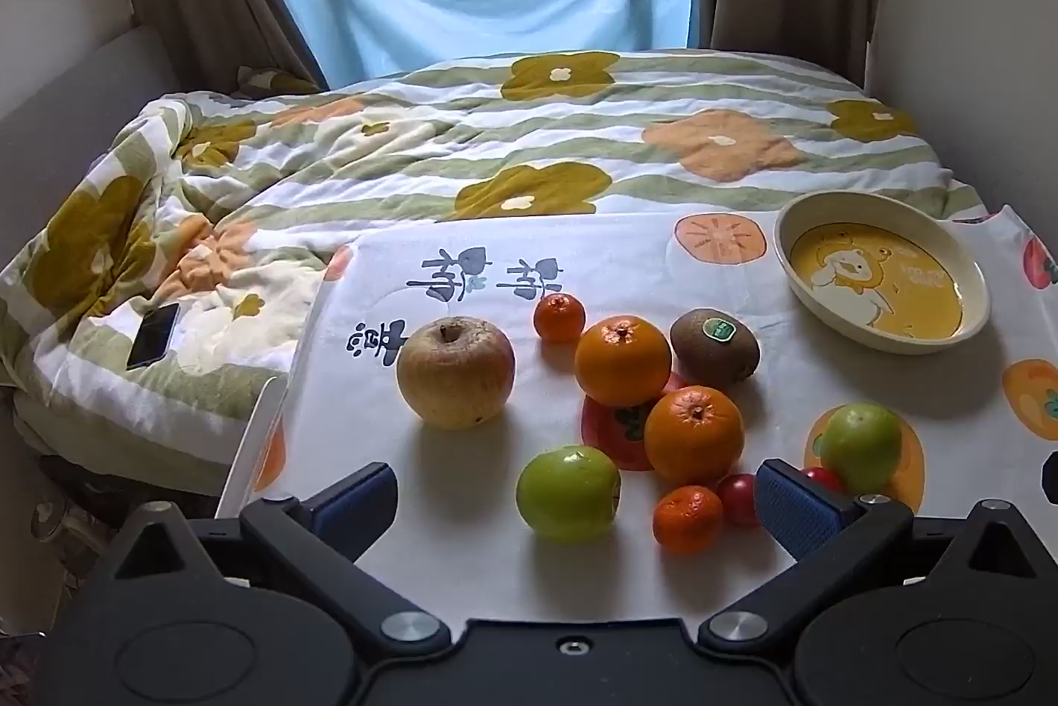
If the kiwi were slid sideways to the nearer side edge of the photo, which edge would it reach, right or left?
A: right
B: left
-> A: right
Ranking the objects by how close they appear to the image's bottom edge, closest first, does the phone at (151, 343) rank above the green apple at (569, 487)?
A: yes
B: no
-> B: no
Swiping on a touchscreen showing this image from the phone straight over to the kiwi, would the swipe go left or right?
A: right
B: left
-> A: right
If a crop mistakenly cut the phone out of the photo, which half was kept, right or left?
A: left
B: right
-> B: right
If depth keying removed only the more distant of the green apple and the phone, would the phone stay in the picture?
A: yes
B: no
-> B: no
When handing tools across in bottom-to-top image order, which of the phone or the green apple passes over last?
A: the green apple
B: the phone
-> B: the phone
